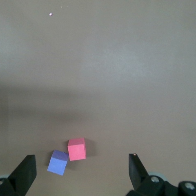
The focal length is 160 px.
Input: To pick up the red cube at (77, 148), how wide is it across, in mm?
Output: about 66 mm
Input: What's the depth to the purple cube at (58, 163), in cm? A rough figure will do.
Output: about 58 cm
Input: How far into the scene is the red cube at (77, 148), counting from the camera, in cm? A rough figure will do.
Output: about 57 cm
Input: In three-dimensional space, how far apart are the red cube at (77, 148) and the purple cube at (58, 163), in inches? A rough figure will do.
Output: about 4 in
